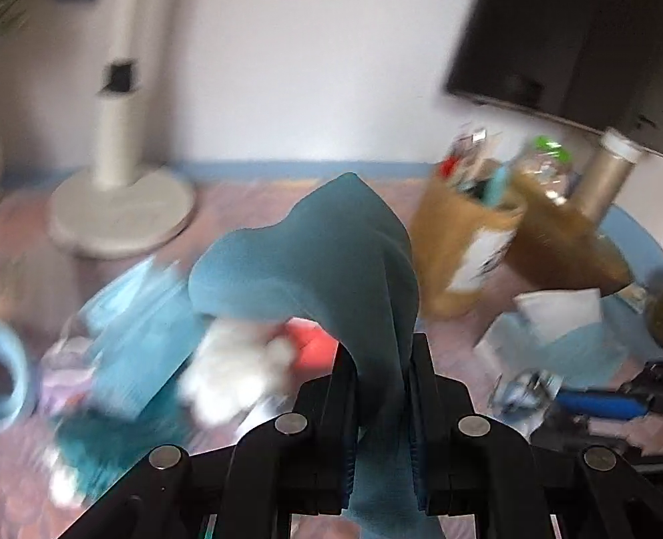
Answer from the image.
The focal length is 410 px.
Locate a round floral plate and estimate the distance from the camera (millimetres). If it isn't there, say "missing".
missing
